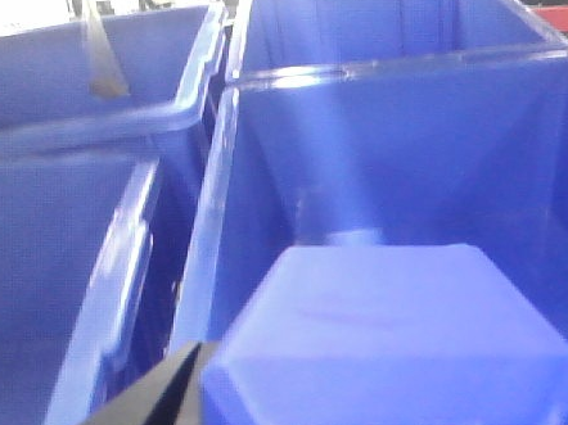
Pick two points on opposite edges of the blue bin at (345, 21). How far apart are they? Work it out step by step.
Real size ≈ 34.6 cm
Edges: (234, 33), (519, 3)
Size in the image = √((519 − 234)² + (33 − 3)²) = 287 px
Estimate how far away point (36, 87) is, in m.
0.78
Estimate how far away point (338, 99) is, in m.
0.61
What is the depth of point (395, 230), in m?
0.68
